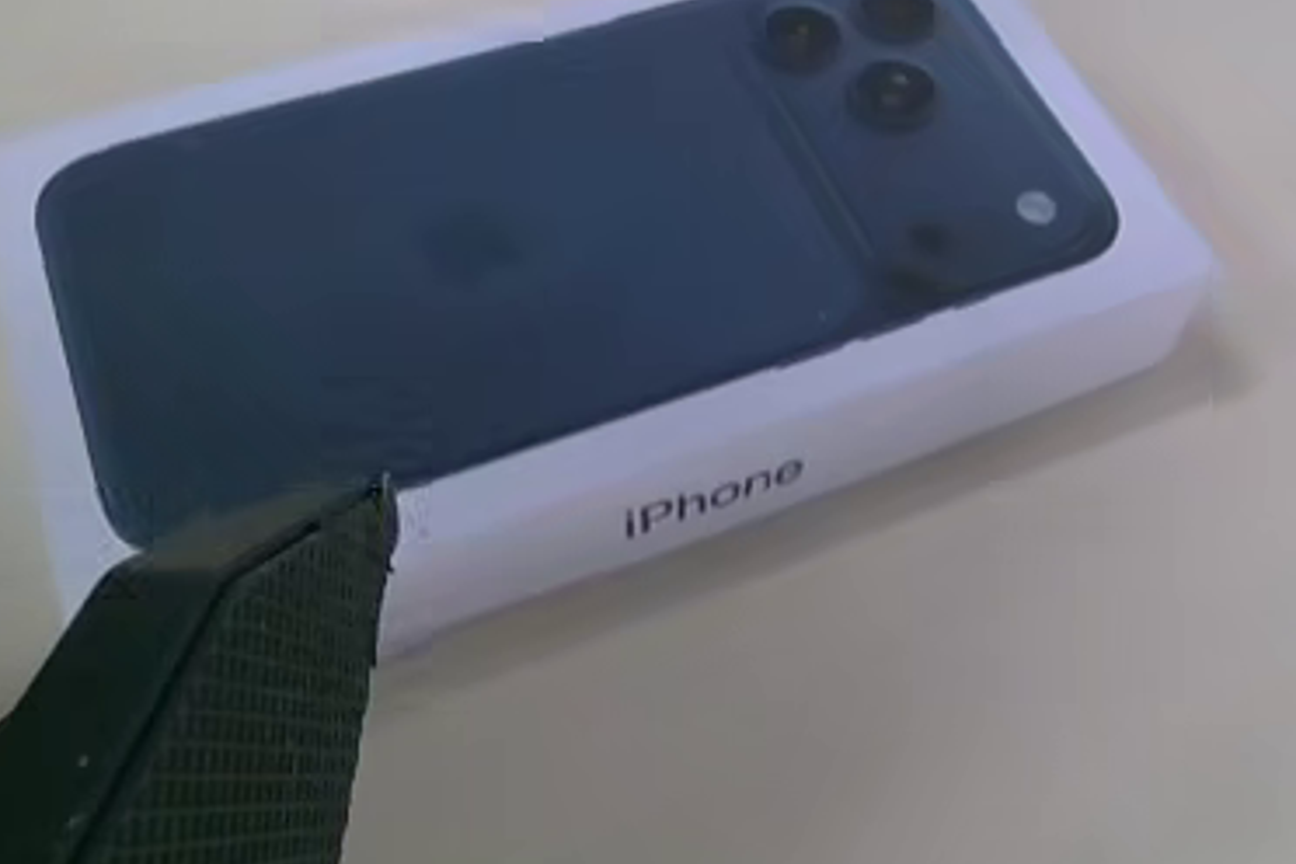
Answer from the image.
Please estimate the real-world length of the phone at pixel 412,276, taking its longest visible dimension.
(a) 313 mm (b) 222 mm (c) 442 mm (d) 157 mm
(d) 157 mm
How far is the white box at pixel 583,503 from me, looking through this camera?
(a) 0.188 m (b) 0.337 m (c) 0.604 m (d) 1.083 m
(a) 0.188 m
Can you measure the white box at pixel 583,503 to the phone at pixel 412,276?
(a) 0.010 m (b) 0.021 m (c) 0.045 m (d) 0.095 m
(c) 0.045 m
